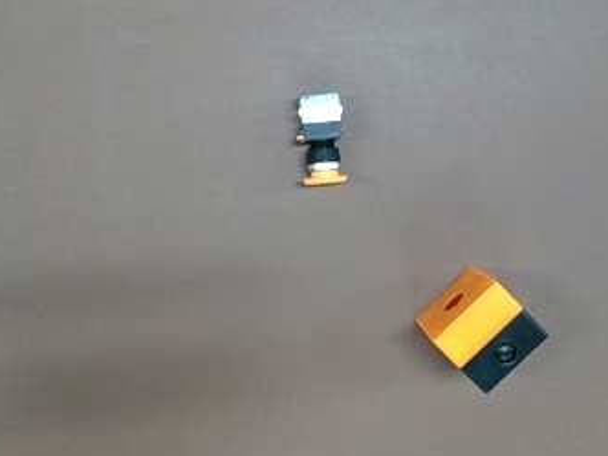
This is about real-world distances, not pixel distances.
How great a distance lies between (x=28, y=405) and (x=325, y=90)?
15.65 inches

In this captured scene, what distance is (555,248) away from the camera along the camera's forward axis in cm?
64.9

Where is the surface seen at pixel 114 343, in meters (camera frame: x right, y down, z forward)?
(-0.174, 0.106, 0.643)

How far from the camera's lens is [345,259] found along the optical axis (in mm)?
642

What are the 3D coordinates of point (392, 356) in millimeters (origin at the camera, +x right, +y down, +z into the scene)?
(81, 118, 656)

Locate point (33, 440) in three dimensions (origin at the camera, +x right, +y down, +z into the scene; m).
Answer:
(-0.254, 0.200, 0.651)

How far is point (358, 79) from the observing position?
0.622 m

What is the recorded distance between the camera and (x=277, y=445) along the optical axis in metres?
0.662

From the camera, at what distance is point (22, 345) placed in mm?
640

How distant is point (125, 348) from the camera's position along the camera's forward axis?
645 millimetres

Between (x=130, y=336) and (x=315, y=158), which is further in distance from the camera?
(x=130, y=336)

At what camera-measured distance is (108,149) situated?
62.1cm

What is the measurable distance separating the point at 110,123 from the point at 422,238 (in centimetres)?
29.5

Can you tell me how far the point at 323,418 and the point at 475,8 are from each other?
392 millimetres

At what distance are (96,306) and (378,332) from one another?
0.849 ft

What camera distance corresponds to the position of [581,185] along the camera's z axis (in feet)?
2.108

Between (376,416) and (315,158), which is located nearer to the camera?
(315,158)

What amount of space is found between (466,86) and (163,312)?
33.6cm

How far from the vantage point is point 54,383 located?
64.6 centimetres

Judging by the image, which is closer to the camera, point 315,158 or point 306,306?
point 315,158

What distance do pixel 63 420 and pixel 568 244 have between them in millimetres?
492
